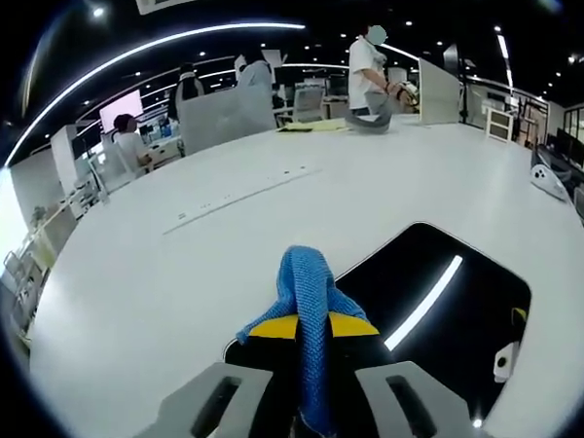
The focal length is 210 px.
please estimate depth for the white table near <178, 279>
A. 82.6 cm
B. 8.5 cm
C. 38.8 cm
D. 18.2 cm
D.
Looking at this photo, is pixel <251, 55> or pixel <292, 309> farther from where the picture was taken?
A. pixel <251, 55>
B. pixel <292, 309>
A.
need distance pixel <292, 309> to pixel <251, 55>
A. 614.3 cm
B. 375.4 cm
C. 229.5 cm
C.
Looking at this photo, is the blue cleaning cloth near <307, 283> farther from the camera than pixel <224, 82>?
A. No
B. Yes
A.
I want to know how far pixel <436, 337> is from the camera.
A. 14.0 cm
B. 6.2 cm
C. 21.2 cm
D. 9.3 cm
D.
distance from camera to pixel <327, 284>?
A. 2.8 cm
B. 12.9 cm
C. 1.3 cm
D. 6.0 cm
B.
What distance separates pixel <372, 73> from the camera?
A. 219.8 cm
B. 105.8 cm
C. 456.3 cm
B.
